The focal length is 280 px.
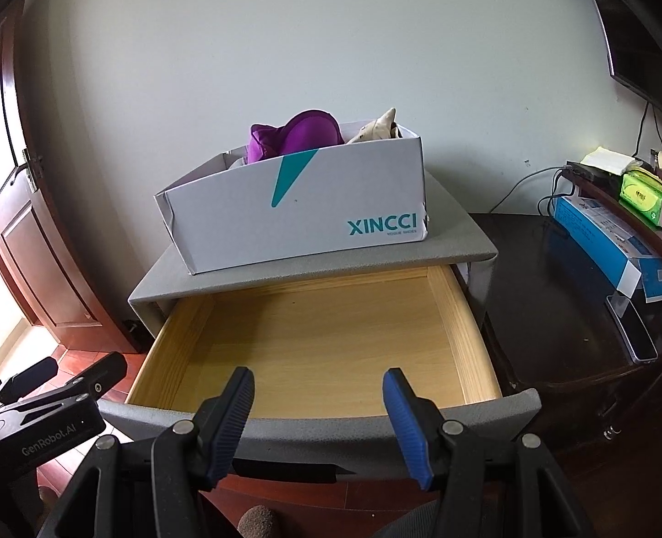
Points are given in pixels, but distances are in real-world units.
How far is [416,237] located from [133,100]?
0.80 metres

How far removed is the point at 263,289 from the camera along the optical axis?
48.7 cm

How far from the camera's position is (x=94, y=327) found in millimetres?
951

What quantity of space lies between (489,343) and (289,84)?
0.62 m

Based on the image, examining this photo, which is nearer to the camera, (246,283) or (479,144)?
(246,283)

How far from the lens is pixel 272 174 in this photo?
0.769 ft

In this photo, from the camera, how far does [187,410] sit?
313 millimetres

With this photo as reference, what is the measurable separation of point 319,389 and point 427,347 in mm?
151

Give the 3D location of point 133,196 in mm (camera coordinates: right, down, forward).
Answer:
(-604, -243, 698)

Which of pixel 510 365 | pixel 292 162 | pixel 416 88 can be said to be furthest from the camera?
pixel 416 88

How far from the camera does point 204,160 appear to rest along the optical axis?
0.64 m

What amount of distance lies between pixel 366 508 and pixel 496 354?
0.51 m

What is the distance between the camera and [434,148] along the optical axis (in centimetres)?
58.1

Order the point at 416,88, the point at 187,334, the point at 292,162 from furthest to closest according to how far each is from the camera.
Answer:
the point at 416,88 → the point at 187,334 → the point at 292,162

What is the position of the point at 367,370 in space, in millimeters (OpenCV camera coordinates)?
(47, 127, 337)

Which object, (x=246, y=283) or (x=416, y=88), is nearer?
(x=246, y=283)

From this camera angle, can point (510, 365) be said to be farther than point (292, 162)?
Yes

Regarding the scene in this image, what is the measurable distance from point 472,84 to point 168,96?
0.72 meters

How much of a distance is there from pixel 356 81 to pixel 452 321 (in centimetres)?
51.8

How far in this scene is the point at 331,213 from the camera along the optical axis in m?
0.26

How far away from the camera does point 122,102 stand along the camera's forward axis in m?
0.53

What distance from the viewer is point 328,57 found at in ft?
1.59

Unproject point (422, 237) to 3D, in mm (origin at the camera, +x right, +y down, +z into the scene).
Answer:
(92, -32, 273)
